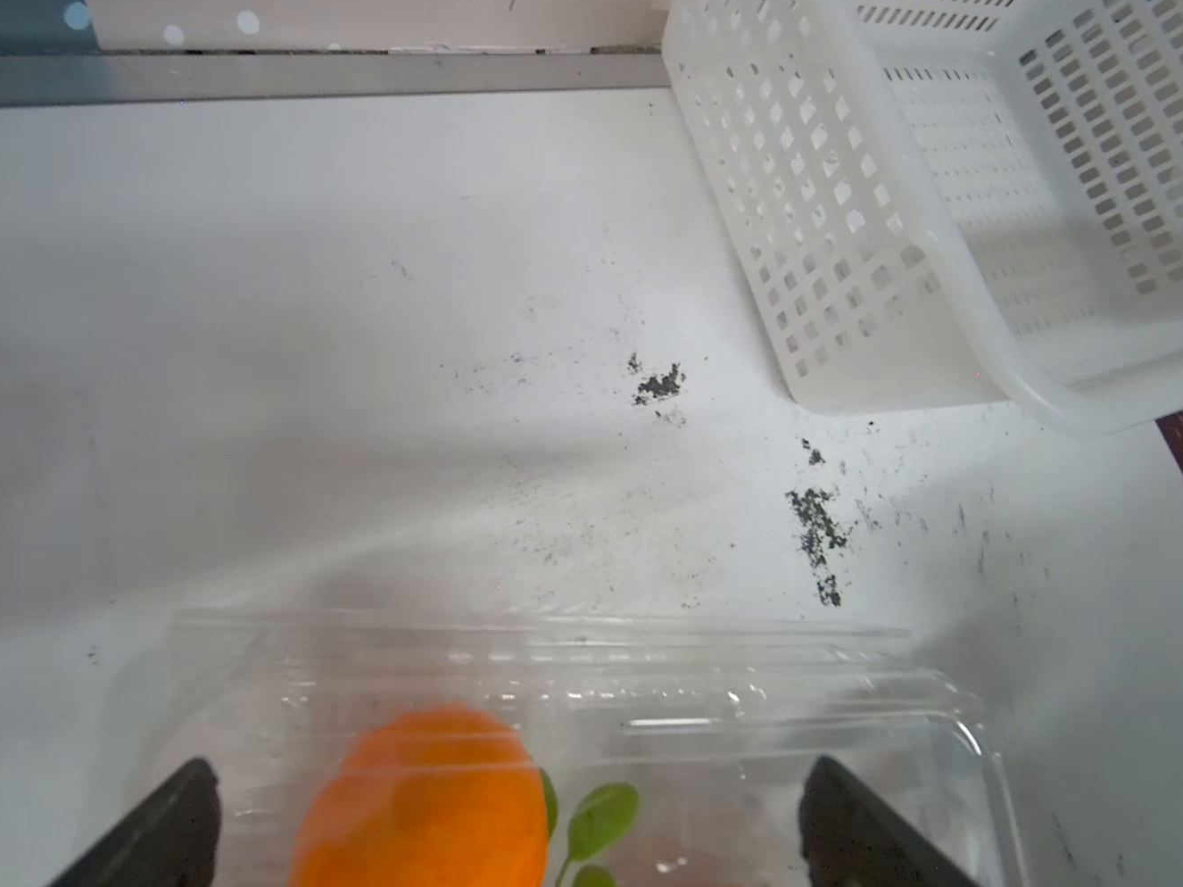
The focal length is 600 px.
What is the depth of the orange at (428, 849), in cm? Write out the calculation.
Real size ~ 5.8 cm
Edge pixels: (294, 849), (546, 849)
Apparent size = 546 - 294 = 252 px
Depth = focal length * real size / apparent size = 600 * 5.8 / 252 = 13.8 cm
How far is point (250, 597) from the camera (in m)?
0.183
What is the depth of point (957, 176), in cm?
35.8
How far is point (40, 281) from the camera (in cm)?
18.8
